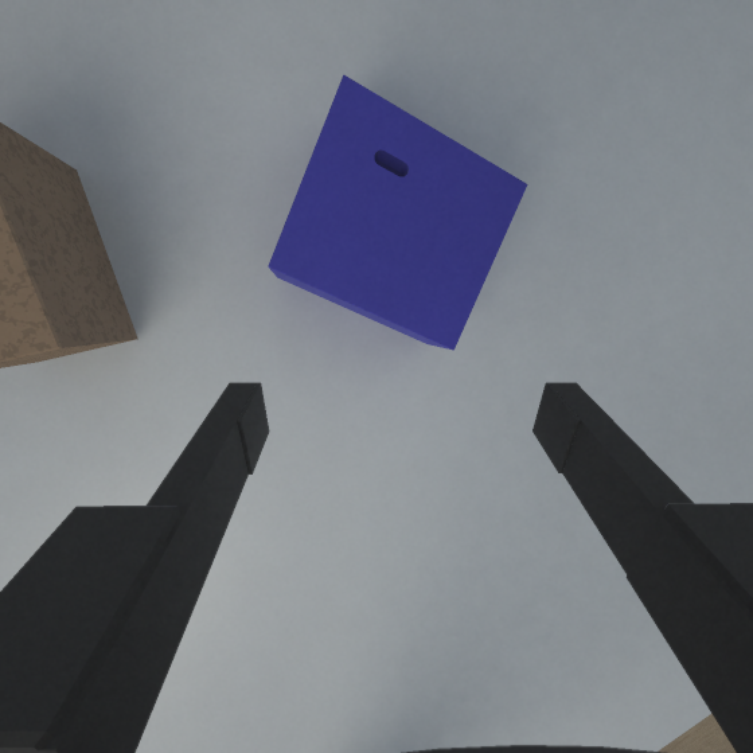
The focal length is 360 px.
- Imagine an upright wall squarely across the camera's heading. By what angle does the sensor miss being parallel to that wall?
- 77°
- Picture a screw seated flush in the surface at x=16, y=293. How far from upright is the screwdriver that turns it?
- 0°
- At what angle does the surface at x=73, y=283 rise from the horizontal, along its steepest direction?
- 90°
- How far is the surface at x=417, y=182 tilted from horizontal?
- 0°
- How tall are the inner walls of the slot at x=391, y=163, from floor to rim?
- 0.011 m
